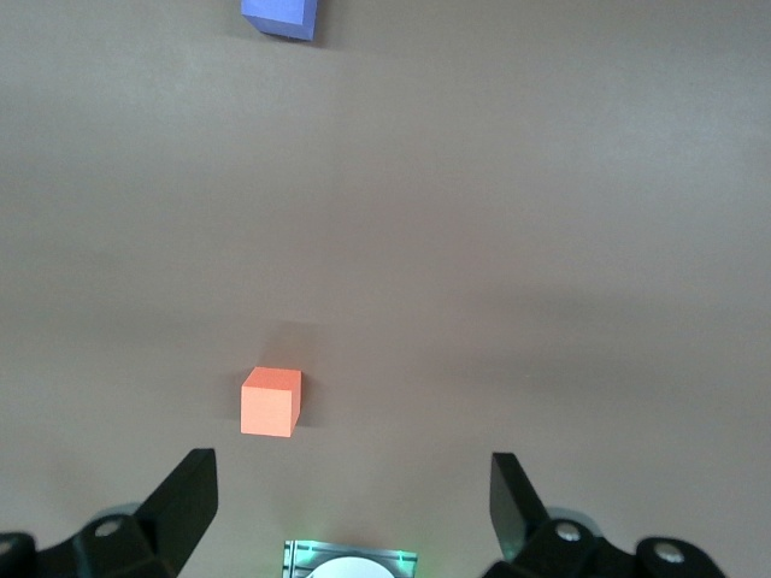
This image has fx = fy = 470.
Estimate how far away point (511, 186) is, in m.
0.54
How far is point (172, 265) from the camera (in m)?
0.57
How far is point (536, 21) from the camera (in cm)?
49.8
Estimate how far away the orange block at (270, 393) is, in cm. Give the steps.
Actual span ≈ 8.3 cm
Edge pixels: (267, 434), (273, 367)
Span in pixels = sqrt((273 - 267)^2 + (434 - 367)^2) = 67 px
Depth = focal length * actual span / span in pixels = 470 * 8.3 / 67 = 58.2 cm
